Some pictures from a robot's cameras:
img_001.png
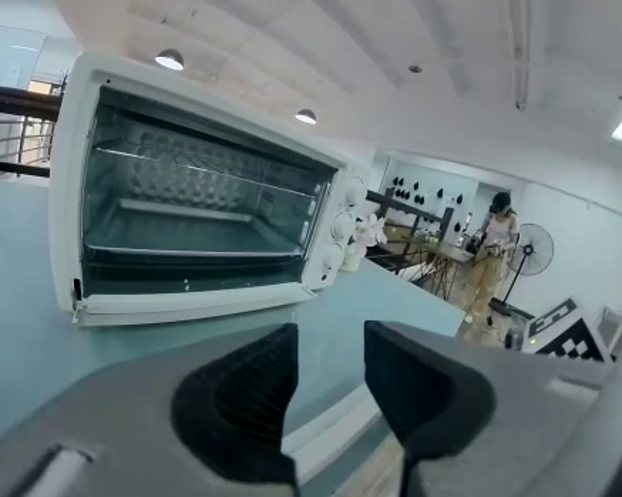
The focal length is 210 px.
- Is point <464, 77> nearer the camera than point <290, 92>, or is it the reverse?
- point <464, 77>
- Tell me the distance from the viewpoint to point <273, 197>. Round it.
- approximately 0.4 metres
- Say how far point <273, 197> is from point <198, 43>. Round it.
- approximately 5.5 metres
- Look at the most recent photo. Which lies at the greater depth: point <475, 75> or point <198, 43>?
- point <198, 43>
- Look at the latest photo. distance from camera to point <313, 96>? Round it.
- approximately 4.8 metres
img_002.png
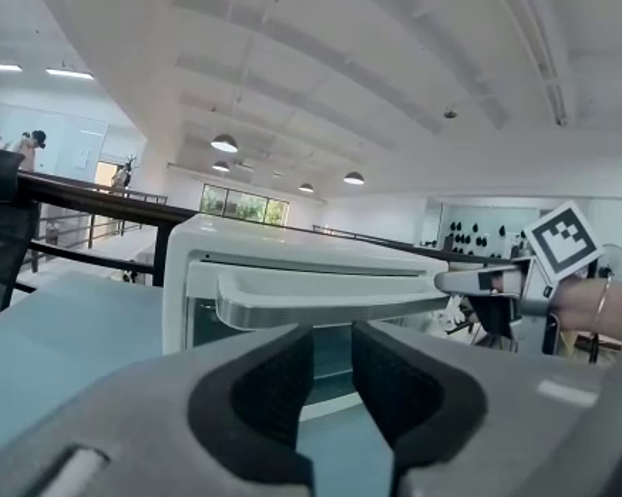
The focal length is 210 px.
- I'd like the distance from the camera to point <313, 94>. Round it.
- approximately 3.5 metres
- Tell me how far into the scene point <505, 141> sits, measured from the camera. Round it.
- approximately 2.8 metres
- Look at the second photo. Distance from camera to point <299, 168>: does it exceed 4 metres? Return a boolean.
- true
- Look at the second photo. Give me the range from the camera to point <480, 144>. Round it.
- approximately 3.3 metres
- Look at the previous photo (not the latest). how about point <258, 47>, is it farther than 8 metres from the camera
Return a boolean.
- false
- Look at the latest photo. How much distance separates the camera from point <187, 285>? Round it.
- approximately 0.2 metres
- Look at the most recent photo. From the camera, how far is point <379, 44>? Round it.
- approximately 2.1 metres
